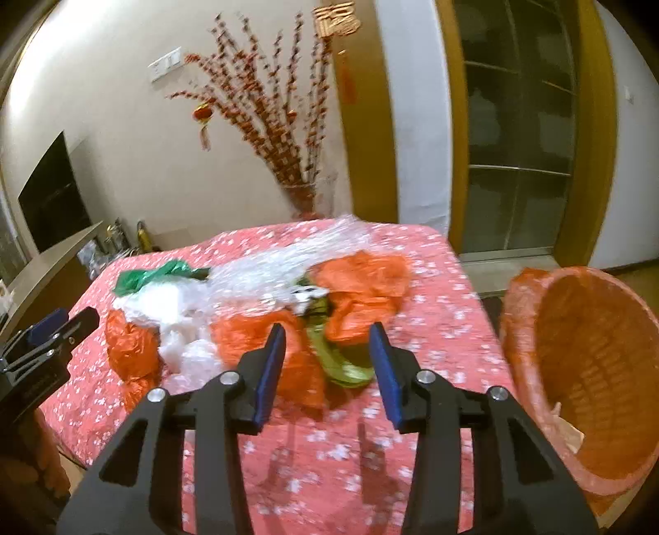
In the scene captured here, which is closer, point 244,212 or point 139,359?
point 139,359

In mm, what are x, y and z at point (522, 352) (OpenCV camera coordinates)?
(160, 69, 153)

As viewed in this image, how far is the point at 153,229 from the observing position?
1004mm

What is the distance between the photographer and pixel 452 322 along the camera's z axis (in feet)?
0.681

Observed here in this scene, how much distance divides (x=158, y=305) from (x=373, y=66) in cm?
78.9

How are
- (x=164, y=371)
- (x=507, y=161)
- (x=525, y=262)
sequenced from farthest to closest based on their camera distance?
(x=525, y=262) > (x=507, y=161) > (x=164, y=371)

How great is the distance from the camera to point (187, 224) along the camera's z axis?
979mm

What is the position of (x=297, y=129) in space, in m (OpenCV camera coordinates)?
(-0.095, -0.438, 0.708)

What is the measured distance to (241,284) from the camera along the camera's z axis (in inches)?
9.24

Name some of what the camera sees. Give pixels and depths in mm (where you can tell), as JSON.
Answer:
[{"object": "orange bag", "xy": [363, 283], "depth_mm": 223}, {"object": "olive-green wrapper", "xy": [338, 362], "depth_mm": 176}, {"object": "orange wicker bin", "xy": [593, 370]}]

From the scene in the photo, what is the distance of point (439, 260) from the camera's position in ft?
0.925

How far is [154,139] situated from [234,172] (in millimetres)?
404

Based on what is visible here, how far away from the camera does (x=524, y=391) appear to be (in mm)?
133

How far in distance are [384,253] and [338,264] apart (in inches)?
3.45

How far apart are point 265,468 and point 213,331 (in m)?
0.112

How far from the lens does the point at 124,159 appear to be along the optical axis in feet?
2.566

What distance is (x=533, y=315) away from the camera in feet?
0.574

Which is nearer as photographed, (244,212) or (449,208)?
(449,208)
